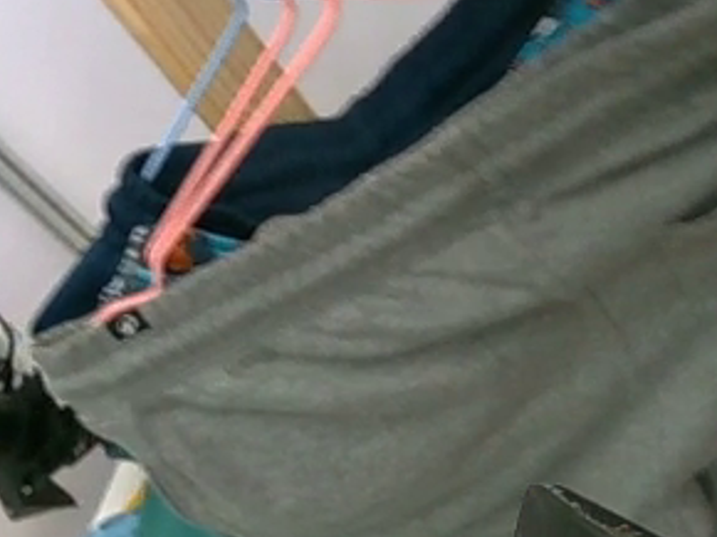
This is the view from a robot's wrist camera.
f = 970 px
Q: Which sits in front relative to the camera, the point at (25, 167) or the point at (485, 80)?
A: point at (485, 80)
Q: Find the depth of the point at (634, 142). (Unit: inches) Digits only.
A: 14.8
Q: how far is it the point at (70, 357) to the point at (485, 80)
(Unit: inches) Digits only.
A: 8.4
